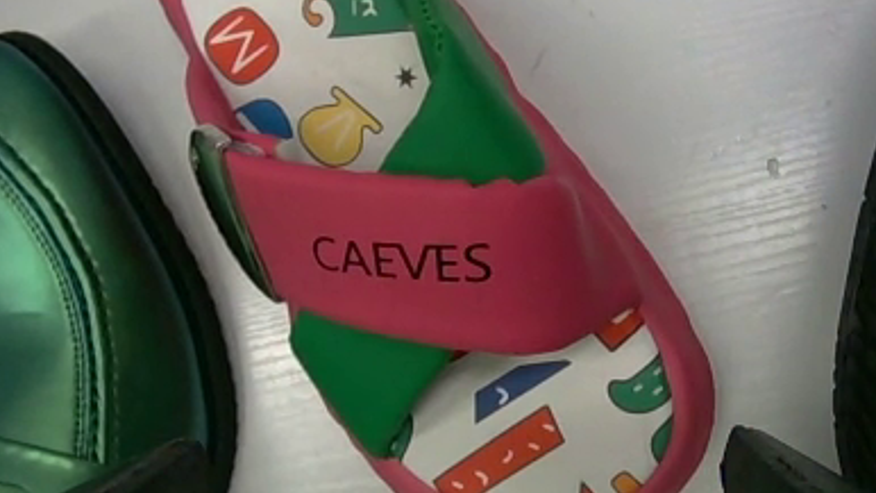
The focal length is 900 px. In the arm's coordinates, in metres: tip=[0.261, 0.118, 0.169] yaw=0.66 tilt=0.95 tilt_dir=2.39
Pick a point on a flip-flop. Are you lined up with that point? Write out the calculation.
Flip-flop: at (493, 332)
Spot straight below the gripper: (565, 428)
Error right in the picture ≈ -0.010 m
Error up in the picture ≈ 0.025 m
Picture right, in the arm's axes = (cos(yaw), sin(yaw)) = (cos(0.66), sin(0.66)) = (0.790, 0.613)
Picture up, in the arm's axes = (-sin(yaw), cos(yaw)) = (-0.613, 0.790)
Move = error right × picture right + error up × picture up = -0.010 × (0.790, 0.613) + 0.025 × (-0.613, 0.790) = (-0.023, 0.014) m
Goal = tip + move = (0.261, 0.118) + (-0.023, 0.014) = (0.238, 0.132) m
Length of the move = √((-0.023)² + 0.014²) = 0.027 m
Lined up (within 0.02 m)? 0.027 ≥ 0.02, so no
